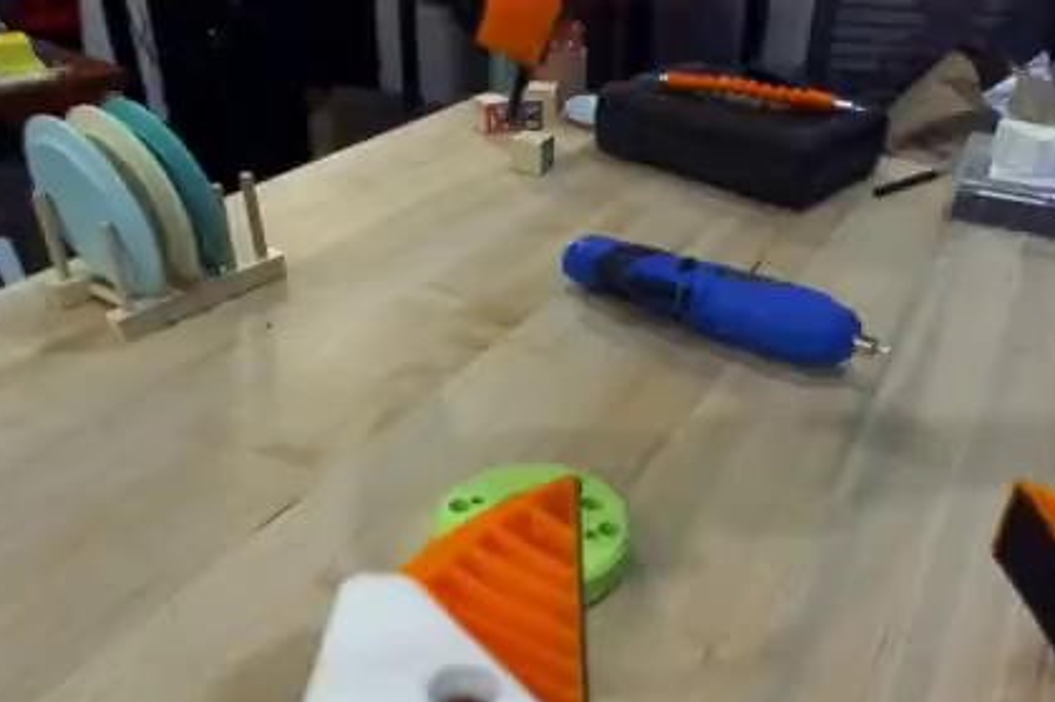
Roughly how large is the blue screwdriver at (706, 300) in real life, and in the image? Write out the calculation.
True span ≈ 21.9 cm
Endpoints: (563, 263), (885, 348)
Span in the image = √((885 - 563)² + (348 - 263)²) = 333 px
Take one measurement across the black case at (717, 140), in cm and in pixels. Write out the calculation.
True span ≈ 26.1 cm
Endpoints: (597, 122), (873, 165)
Span in the image = √((873 - 597)² + (165 - 122)²) = 279 px
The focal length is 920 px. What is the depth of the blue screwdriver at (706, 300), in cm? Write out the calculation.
Depth = focal length × true span / span in the image = 920 × 21.9 / 333 = 60.5 cm
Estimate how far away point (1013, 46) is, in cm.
168.2
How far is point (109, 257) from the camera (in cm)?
54.7
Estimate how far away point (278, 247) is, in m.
0.679
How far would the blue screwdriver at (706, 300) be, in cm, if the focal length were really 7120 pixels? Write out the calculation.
Depth = focal length × true span / span in the image = 7120 × 21.9 / 333 = 468.3 cm
